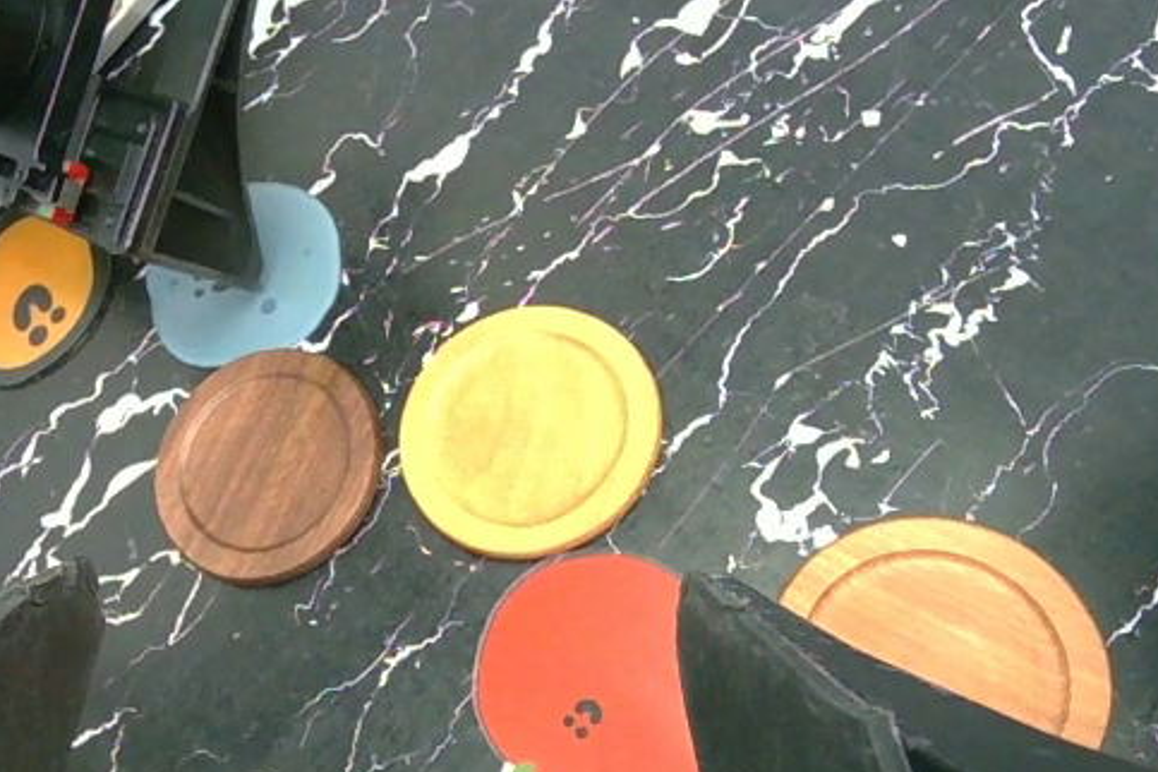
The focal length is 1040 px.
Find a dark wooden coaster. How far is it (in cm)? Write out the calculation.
Position in the image: (272, 444)
Opposite edges: (184, 552), (355, 381)
Apparent size = √((355 - 184)² + (552 - 381)²) = 242 px
Actual size ≈ 8.8 cm
Depth = focal length × actual size / apparent size = 1040 × 8.8 / 242 = 37.8 cm
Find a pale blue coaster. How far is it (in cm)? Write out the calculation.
Position in the image: (224, 324)
Opposite edges: (169, 347), (332, 220)
Apparent size = √((332 - 169)² + (347 - 220)²) = 207 px
Actual size ≈ 8.2 cm
Depth = focal length × actual size / apparent size = 1040 × 8.2 / 207 = 41.2 cm
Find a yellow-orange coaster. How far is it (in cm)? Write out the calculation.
Position in the image: (533, 411)
Opposite edges: (401, 432), (660, 432)
Apparent size = 660 - 401 = 259 px
Actual size ≈ 8.9 cm
Depth = focal length × actual size / apparent size = 1040 × 8.9 / 259 = 35.7 cm
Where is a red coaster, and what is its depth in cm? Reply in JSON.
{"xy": [576, 672], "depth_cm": 32.5}
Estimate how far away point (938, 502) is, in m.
0.309
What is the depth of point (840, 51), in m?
0.368
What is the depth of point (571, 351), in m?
0.355
